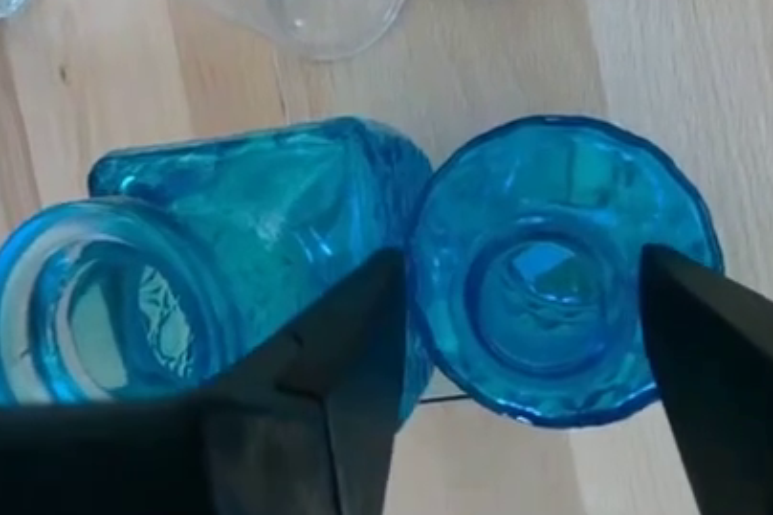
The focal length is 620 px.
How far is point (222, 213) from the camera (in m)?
0.120
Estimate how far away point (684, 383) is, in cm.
8.7
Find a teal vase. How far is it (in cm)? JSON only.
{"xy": [555, 268], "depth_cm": 11.0}
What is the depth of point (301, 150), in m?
0.125
